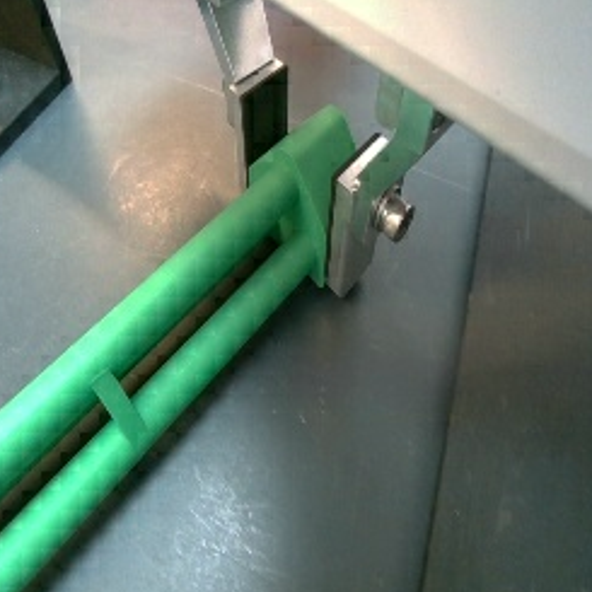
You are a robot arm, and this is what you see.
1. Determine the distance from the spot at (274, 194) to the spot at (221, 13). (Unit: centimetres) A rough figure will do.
I'd say 5 centimetres.
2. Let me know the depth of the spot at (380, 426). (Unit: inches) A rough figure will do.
Its depth is about 5 inches.
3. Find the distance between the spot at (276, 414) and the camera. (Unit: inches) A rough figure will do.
Roughly 5 inches from the viewpoint.
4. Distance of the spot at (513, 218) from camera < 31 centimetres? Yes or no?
yes
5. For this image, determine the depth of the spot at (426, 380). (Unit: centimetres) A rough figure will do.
13 centimetres from the camera.
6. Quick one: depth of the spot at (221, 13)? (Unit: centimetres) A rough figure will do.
Roughly 13 centimetres from the viewpoint.
